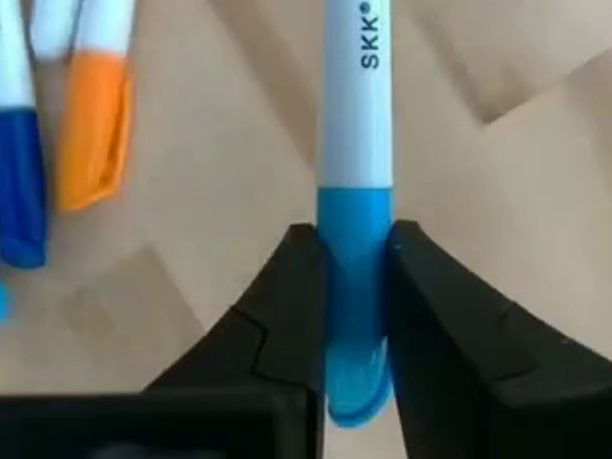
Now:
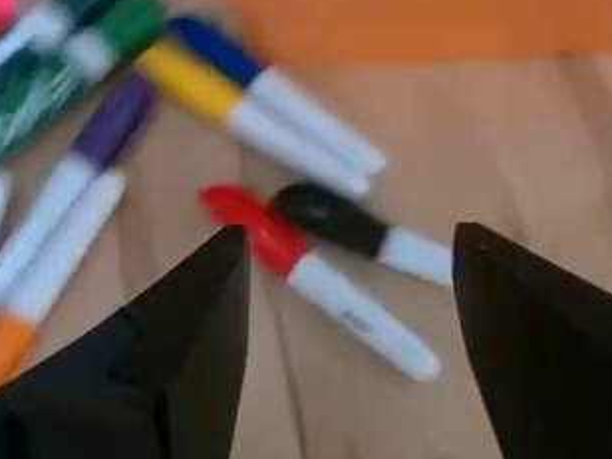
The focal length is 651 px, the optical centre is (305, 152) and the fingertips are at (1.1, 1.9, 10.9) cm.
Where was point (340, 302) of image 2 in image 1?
out of view
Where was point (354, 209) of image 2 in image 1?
out of view
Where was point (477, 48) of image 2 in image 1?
out of view
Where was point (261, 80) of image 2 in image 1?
out of view
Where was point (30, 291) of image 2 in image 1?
[98, 21]
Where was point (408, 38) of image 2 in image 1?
out of view
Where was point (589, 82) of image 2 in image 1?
out of view
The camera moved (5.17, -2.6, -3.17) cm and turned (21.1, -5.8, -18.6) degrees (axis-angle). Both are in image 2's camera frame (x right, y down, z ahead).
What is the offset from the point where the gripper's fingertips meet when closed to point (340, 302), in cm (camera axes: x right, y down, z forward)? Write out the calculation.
Match in image 1: out of view, so can't triangulate
Depth ≈ 19.5 cm
Right of the camera = (x - centre x) × depth / focal length = (340 - 305) × 19.5 / 651 = 1.0 cm
Down from the camera = (y - centre y) × depth / focal length = (302 - 152) × 19.5 / 651 = 4.5 cm
From the fingertips = (right, down, depth) - fingertips = (1.0, 4.5, 19.5) - (1.1, 1.9, 10.9) = (-0.1, 2.6, 8.6) cm
Would closing now pinch that exact spot? no
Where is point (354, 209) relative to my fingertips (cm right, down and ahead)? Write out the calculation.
Match in image 1: out of view, so can't triangulate
Depth ≈ 20.6 cm
Right of the camera = (x - centre x) × depth / focal length = (354 - 305) × 20.6 / 651 = 1.6 cm
Down from the camera = (y - centre y) × depth / focal length = (209 - 152) × 20.6 / 651 = 1.8 cm
From the fingertips = (right, down, depth) - fingertips = (1.6, 1.8, 20.6) - (1.1, 1.9, 10.9) = (0.5, -0.1, 9.7) cm
Would closing now pinch that exact spot? no
